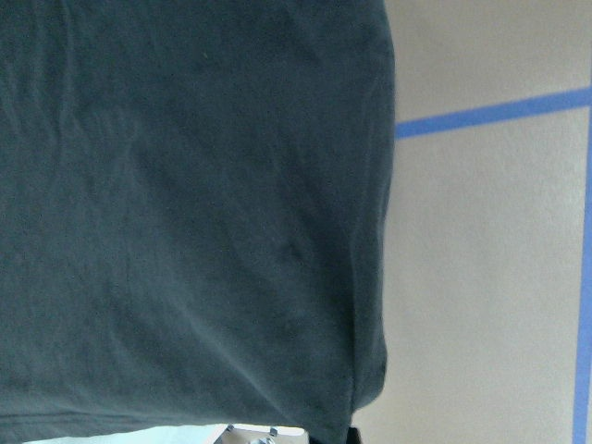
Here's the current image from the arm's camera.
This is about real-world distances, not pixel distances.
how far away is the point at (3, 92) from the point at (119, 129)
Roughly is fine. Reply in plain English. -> The real-world distance between the point at (119, 129) and the point at (3, 92) is approximately 87 mm.
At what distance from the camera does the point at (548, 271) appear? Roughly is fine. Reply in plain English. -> Looking through the camera, the point at (548, 271) is about 277 mm away.
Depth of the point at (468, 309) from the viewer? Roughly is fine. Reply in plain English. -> From the lens, the point at (468, 309) is about 317 mm away.
